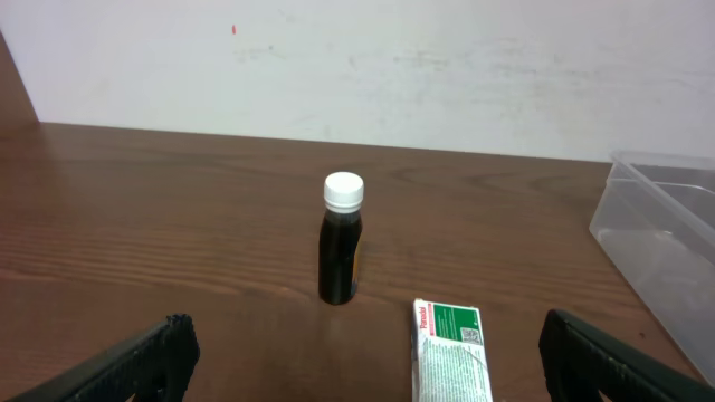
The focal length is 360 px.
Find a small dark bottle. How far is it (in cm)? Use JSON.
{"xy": [341, 230], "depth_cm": 28.1}
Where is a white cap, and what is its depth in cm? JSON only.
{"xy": [343, 182], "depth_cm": 27.2}
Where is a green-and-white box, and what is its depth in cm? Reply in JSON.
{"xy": [450, 373], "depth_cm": 23.4}
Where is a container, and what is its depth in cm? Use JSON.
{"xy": [654, 218], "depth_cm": 33.8}
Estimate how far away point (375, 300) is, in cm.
32.6
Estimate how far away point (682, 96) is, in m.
0.558
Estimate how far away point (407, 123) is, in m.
0.601
